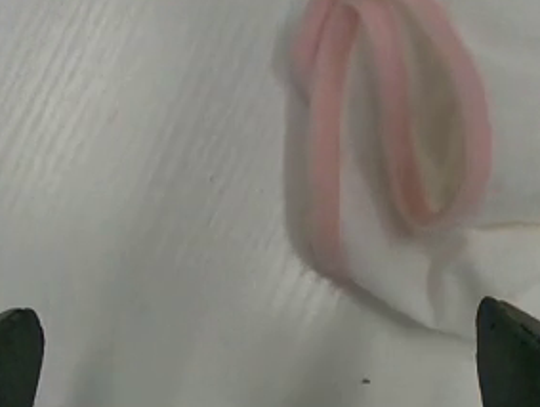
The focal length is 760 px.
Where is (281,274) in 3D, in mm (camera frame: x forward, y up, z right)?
(206, -19, 3)

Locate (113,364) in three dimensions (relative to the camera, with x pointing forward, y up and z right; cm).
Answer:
(19.7, -4.2, -4.1)

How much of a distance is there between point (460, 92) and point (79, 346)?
12.8cm

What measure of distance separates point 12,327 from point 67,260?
0.218ft

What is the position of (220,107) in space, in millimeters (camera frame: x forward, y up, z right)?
(210, 26, -14)

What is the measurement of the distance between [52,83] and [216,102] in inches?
1.75

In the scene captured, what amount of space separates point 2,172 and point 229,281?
67mm

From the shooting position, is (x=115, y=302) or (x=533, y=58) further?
(x=533, y=58)

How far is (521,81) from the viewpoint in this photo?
22.2 centimetres

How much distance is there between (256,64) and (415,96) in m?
0.046

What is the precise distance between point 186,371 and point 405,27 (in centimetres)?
11.5

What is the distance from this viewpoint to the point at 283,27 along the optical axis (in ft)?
0.706

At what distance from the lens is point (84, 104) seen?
0.205 meters

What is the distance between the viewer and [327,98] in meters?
0.213

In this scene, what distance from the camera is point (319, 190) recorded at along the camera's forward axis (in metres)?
0.209

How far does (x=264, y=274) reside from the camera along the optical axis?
205 mm

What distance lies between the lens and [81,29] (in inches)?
8.19

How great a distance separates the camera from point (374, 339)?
0.678ft

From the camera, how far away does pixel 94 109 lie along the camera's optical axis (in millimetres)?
206

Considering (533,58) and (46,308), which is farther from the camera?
(533,58)
